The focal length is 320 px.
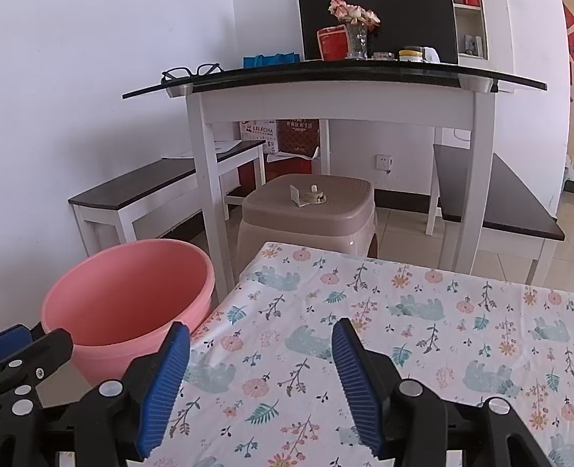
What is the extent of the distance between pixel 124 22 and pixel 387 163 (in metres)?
1.50

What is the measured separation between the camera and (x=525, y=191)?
2.475 feet

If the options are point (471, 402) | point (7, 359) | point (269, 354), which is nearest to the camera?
point (7, 359)

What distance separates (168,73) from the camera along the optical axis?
567mm

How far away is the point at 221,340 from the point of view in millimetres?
302

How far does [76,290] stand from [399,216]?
164.4 cm

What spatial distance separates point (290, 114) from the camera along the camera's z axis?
59.4cm

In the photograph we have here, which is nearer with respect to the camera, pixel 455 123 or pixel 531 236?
pixel 455 123

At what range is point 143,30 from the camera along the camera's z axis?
3.494 ft

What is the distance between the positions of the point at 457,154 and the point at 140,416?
4.413 ft

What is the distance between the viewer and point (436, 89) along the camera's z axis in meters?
0.47

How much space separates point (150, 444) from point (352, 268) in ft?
1.17

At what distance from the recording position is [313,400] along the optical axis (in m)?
0.24

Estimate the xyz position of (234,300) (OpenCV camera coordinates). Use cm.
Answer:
(-5.9, 7.6, 35.2)

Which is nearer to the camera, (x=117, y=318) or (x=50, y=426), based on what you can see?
(x=50, y=426)

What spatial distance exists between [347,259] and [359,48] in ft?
3.62

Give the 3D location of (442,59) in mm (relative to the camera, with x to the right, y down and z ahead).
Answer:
(696, -759, 1128)

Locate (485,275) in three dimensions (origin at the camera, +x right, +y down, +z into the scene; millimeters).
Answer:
(865, 170, 1182)

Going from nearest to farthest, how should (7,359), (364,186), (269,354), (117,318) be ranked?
1. (7,359)
2. (269,354)
3. (117,318)
4. (364,186)

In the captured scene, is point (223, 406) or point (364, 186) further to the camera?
point (364, 186)

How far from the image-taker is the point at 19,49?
1.981 feet

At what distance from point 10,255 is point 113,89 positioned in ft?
2.37

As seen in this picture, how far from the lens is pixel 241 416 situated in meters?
0.23
